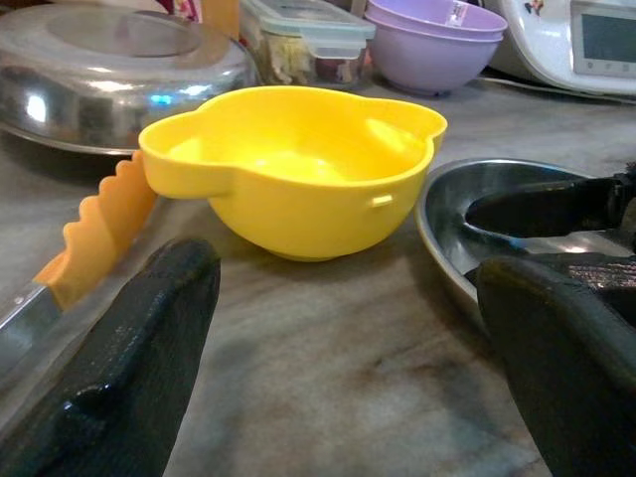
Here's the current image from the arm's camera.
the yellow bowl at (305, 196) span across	11 centimetres
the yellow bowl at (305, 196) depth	14 centimetres
